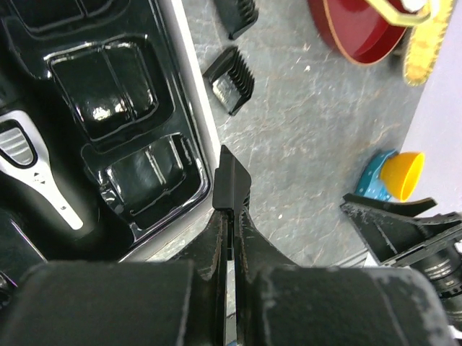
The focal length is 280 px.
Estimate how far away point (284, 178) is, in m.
0.386
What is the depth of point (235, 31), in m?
0.239
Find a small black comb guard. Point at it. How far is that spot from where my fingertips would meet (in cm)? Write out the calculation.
Where the fingertips would meet: at (231, 209), depth ≈ 14.9 cm
Small black comb guard: at (229, 77), depth ≈ 24.9 cm
Ahead = object depth - fingertip depth = 24.9 - 14.9 = 10.0 cm
Right of the fingertips ≈ -0.3 cm
Down from the fingertips ≈ -10.4 cm
Distance = √(ahead² + right² + down²) = √(10.0² + (-0.3)² + (-10.4)²) = 14.4 cm
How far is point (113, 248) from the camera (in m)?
0.183
